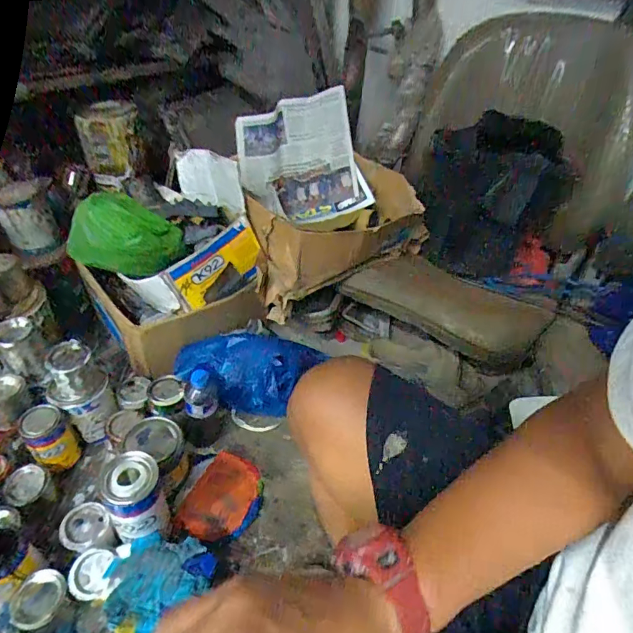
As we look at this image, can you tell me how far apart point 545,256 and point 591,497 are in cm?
80.0

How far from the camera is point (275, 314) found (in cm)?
100.6

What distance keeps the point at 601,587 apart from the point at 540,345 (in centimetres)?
72.7

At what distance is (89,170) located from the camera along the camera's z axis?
1194 millimetres

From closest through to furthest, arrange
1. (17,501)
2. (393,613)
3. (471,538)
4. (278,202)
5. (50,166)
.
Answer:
(393,613) → (471,538) → (17,501) → (278,202) → (50,166)

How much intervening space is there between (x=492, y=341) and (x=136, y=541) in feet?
2.516

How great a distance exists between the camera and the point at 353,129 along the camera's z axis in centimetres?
110.1

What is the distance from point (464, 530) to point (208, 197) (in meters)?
0.977

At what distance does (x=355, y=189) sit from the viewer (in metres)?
1.034

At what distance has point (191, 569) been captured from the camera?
649mm

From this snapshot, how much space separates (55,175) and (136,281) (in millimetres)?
548

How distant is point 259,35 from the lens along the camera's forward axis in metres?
1.195

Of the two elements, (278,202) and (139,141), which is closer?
(278,202)

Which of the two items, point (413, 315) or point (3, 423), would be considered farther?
point (413, 315)

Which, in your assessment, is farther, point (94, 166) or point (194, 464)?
point (94, 166)

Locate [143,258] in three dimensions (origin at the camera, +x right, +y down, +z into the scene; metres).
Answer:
(-0.352, -0.118, 0.906)

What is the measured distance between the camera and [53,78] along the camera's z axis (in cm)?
104.2

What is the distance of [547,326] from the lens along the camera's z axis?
95.7cm

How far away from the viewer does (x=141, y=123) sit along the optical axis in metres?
1.211

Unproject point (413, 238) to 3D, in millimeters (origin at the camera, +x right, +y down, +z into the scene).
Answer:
(216, -174, 996)

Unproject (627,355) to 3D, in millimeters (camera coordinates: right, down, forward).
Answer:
(218, 27, 312)

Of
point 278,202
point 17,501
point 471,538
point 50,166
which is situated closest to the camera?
point 471,538

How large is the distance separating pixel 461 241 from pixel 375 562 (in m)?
0.824
